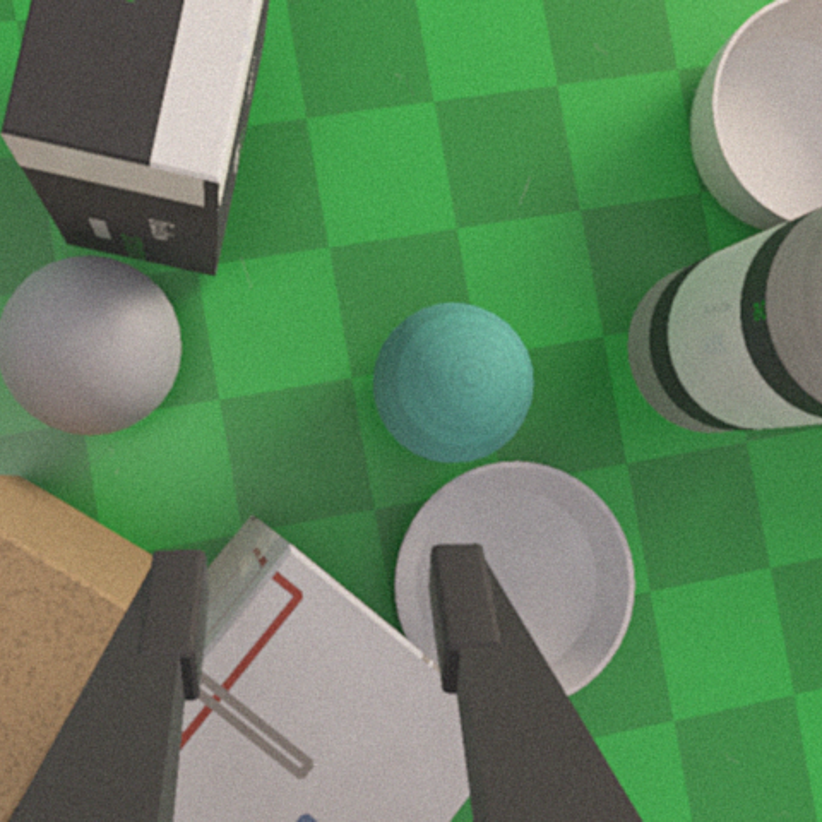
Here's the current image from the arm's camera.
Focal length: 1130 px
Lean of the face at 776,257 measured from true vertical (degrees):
1
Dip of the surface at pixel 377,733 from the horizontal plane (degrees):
0
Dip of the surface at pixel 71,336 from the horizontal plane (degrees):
7
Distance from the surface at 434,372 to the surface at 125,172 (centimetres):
9.0
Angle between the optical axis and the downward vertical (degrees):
11
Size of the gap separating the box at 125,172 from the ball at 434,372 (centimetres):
4.6
